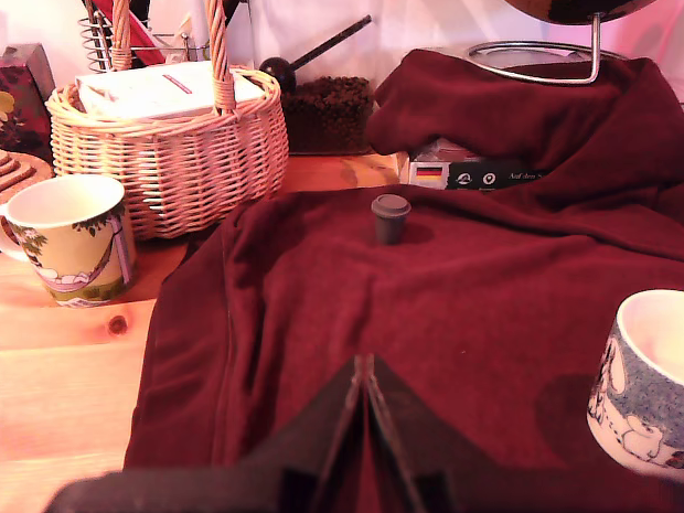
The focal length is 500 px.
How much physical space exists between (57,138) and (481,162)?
0.395 meters

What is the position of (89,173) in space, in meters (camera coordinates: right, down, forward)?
(-0.214, -0.070, 0.425)

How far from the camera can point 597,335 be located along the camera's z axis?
378 mm

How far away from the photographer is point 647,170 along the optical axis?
481 millimetres

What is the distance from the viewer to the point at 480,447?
11.74 inches

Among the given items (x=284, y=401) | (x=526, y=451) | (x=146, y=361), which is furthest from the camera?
(x=146, y=361)

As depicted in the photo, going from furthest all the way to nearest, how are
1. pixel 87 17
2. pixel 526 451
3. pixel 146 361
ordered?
pixel 87 17, pixel 146 361, pixel 526 451

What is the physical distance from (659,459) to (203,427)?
26.1cm

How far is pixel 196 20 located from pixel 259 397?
45.4 centimetres

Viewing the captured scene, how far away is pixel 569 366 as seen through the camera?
0.353m

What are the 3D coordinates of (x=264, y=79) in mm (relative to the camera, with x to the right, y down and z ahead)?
(-80, -181, 514)

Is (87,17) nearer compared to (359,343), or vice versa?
(359,343)

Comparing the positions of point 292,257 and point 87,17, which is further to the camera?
point 87,17

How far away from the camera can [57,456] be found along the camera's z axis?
29.1cm

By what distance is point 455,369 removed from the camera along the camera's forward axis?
1.142 feet

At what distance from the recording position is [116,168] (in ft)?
1.365

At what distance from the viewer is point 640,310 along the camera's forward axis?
0.296 meters

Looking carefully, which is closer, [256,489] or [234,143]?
[256,489]

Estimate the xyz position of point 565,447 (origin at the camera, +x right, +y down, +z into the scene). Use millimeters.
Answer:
(134, 115, 299)

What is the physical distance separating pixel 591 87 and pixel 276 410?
423 millimetres

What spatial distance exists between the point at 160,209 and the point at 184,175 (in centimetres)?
3.7

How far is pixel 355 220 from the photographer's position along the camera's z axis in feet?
1.657

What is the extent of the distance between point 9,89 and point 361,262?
450 millimetres
